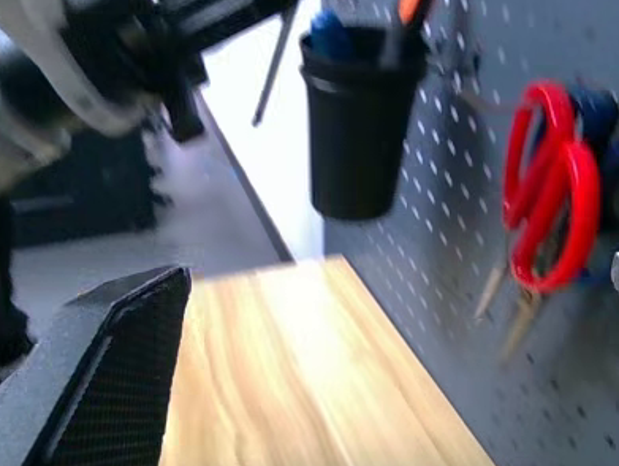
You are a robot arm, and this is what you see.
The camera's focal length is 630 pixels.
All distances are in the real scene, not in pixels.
Pixel (216, 389) is how far from pixel (246, 408)? Answer: 3.9cm.
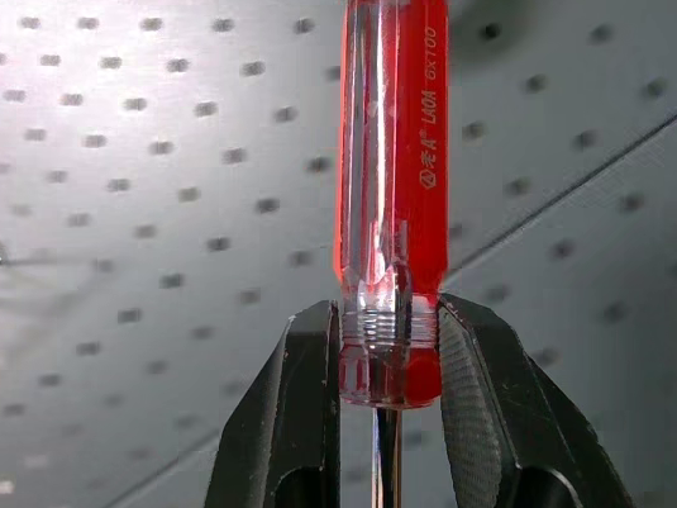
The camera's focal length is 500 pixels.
Pixel (539, 107) is how far from pixel (510, 91)? Answer: 1.2cm.
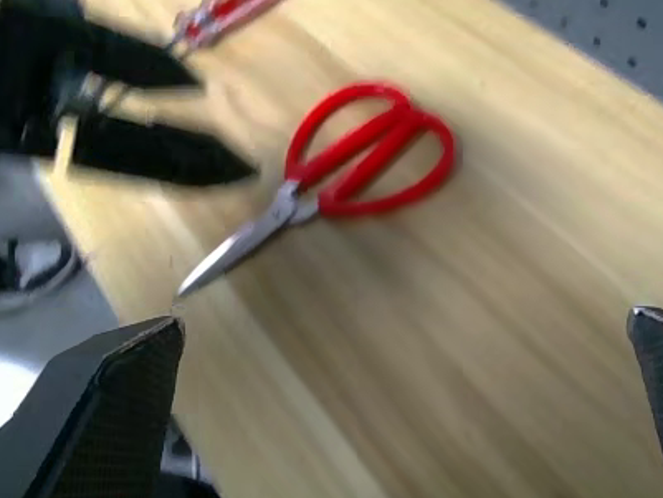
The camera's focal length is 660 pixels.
Pixel (149, 263) is how far from pixel (298, 325)? Answer: 9.3cm.
